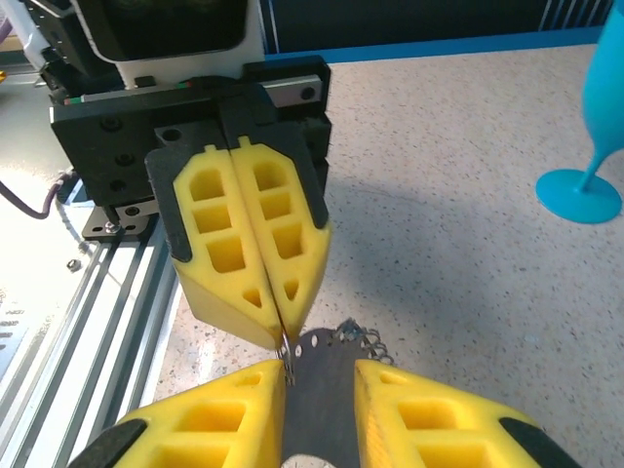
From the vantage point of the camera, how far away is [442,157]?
0.423 meters

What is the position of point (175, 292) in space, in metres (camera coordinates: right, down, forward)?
(-0.123, 0.048, 0.340)

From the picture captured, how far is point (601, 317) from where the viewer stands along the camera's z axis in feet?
0.948

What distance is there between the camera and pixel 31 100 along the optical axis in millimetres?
592

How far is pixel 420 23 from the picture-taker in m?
0.609

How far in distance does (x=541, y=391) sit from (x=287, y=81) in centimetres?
26.0

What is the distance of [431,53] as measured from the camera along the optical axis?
1.935ft

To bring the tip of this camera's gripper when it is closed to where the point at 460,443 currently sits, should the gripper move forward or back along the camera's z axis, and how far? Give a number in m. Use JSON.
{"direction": "back", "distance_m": 0.035}

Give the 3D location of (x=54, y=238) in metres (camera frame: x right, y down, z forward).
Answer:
(-0.270, 0.001, 0.393)

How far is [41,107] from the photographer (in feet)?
1.887

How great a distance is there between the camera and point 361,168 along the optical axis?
423mm

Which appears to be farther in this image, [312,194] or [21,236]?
[21,236]

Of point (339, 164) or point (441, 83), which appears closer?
point (339, 164)

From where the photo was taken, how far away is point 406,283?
0.323 meters

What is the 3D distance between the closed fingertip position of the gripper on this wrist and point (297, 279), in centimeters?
3.3

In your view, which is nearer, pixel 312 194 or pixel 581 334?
pixel 312 194

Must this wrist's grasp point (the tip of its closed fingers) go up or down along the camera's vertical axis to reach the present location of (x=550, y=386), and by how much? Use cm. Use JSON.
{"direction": "down", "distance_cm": 6.8}

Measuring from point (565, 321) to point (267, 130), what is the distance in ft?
0.923

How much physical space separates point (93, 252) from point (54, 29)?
21.7 cm

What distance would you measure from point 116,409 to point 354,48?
610 millimetres

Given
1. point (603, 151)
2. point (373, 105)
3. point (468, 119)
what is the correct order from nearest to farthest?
point (603, 151) → point (468, 119) → point (373, 105)

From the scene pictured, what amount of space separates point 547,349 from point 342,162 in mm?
267

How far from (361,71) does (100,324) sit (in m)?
0.471

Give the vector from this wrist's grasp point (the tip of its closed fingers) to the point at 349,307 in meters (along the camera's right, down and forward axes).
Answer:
(0.028, 0.023, 0.220)

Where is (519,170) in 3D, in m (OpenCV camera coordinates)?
(0.217, -0.072, 0.400)

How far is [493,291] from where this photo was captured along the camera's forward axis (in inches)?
12.26

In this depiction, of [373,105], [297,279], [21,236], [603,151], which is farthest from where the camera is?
[373,105]
